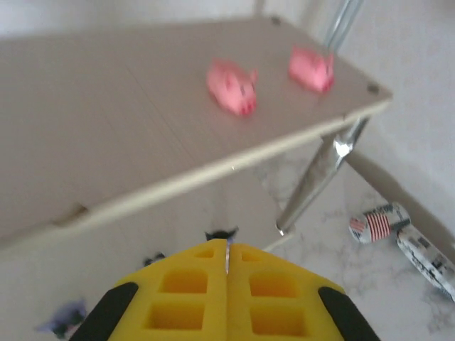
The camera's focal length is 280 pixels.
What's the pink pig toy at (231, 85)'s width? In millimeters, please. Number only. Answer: 39
